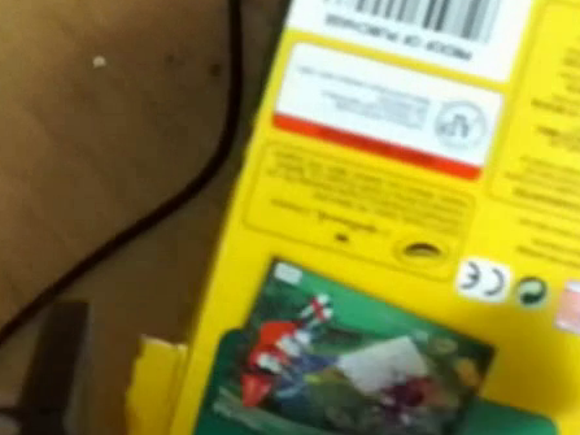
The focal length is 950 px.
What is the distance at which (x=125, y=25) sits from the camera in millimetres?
231

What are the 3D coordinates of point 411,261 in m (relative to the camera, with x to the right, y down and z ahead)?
(0.022, 0.008, 0.177)

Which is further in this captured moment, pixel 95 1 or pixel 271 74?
pixel 95 1

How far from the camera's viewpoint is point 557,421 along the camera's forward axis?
0.584 feet

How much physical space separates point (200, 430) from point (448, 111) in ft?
0.241

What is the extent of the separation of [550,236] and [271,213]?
5.0 cm

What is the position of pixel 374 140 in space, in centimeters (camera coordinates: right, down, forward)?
(1.5, -1.4, 17.6)

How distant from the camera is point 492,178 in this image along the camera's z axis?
0.579 feet

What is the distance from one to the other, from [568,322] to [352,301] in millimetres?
38

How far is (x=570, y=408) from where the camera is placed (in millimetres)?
178

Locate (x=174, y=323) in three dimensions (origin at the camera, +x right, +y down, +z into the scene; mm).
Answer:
(-28, 26, 232)

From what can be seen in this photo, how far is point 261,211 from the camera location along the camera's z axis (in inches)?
6.91

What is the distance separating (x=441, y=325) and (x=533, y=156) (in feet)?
0.112

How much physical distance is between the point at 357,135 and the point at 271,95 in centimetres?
1.7

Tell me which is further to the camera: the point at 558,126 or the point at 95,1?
the point at 95,1

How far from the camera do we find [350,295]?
176 mm

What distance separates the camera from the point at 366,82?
0.175 metres

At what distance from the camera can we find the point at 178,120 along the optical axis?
0.760 feet

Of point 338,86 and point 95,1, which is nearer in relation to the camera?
point 338,86

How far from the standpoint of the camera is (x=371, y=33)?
175mm
